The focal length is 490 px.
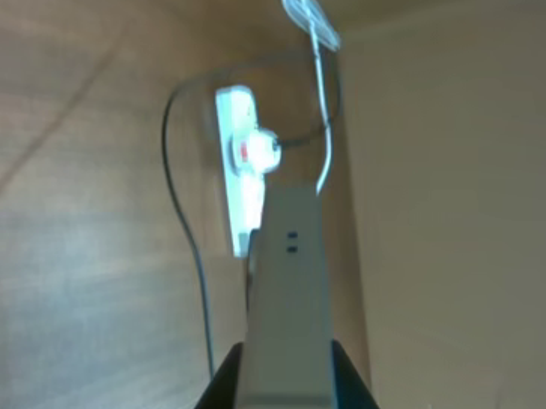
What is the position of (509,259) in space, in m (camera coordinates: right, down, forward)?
(0.401, 0.093, 0.816)

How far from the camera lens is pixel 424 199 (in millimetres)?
879

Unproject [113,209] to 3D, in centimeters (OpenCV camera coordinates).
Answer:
(-14.3, 0.5, 44.2)

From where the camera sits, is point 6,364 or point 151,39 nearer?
point 6,364

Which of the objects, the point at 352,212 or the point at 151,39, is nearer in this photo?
the point at 151,39

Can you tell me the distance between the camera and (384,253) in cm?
91.9

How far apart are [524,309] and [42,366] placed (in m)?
0.740

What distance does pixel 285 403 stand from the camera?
0.069m

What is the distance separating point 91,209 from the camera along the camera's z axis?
42.1 centimetres

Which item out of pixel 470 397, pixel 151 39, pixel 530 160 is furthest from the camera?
pixel 470 397

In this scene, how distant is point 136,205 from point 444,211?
0.591 metres

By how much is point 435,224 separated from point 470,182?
96mm

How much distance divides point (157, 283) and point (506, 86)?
2.175 feet

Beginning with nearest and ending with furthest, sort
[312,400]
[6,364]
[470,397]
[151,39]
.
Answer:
[312,400] → [6,364] → [151,39] → [470,397]

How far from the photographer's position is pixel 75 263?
0.404 metres

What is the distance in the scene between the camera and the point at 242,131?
1.911 feet

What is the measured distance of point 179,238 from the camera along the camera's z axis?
0.513 meters

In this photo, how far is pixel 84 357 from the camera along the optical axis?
0.403 metres

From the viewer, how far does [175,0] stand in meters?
0.542

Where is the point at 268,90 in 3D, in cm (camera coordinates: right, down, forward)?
(-0.6, -16.3, 69.9)

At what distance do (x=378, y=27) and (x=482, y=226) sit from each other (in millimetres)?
412

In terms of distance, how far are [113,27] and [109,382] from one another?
1.055ft

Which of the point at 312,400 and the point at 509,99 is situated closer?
the point at 312,400
